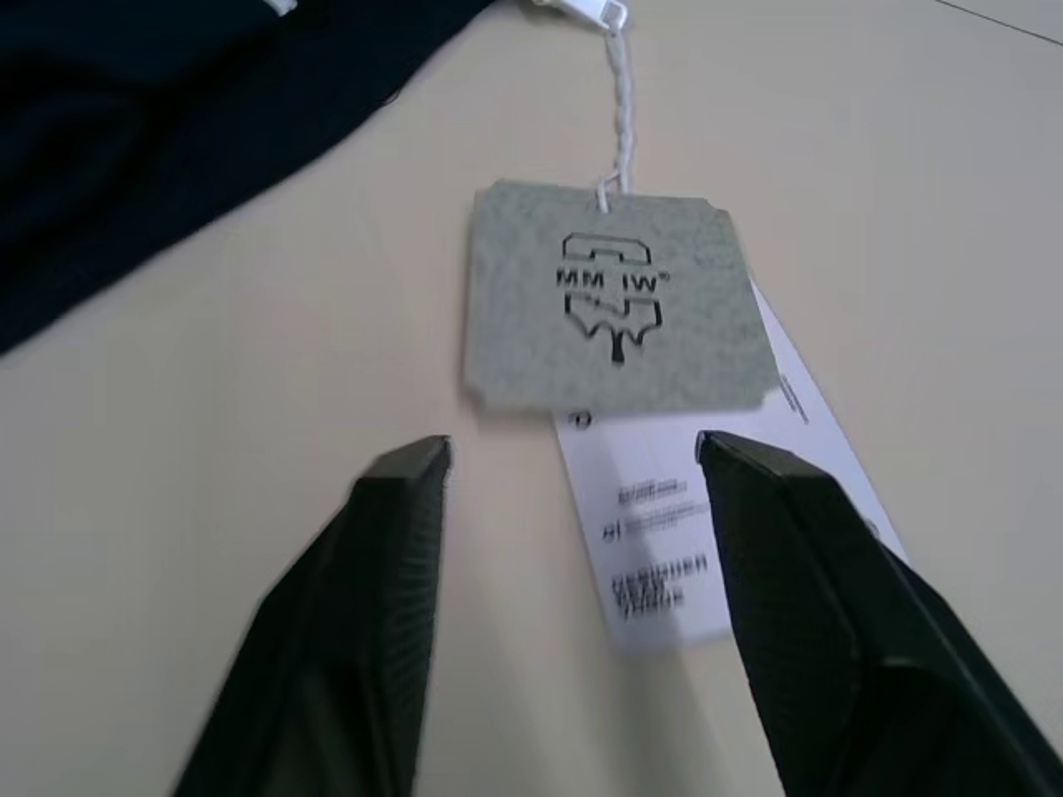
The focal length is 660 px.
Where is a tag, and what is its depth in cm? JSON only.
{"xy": [618, 311], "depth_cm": 16.4}
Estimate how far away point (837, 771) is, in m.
0.064
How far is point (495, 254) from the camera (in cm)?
17.3
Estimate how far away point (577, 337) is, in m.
0.159
